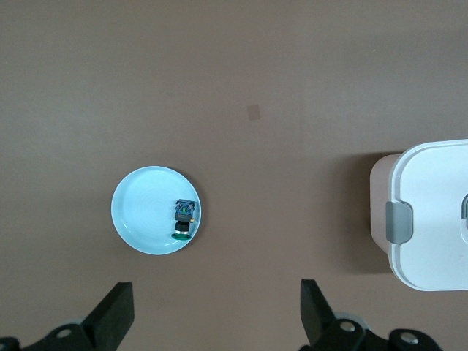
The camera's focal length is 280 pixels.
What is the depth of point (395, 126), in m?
0.56
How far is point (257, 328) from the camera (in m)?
0.62
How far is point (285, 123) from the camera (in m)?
0.57
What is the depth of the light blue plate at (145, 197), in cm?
58.2
